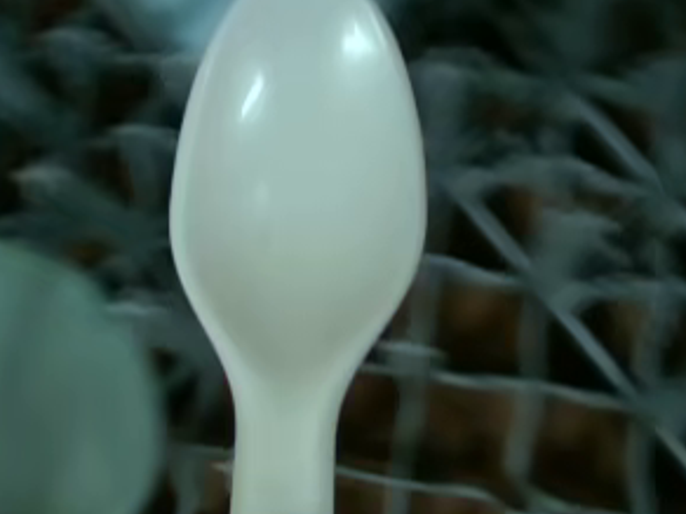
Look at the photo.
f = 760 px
please estimate depth for the point at x=69, y=299
Answer: 211 millimeters
Along the viewing direction, how far away is the point at x=503, y=381?
Answer: 271 millimeters
In terms of distance from the camera, does the point at x=71, y=482 exceed the point at x=595, y=381?
Answer: no
Work out which of the point at x=640, y=109 and the point at x=104, y=308 is closer to the camera.
Answer: the point at x=104, y=308
At what distance from the camera does the point at x=250, y=149 appear?
Answer: 112 millimeters
In three-dimensional space, how far apart are the point at x=640, y=109 and the point at x=69, y=299?
Answer: 204 millimeters
How far is the point at x=250, y=149 from the point at x=595, y=381?
Answer: 194 millimeters
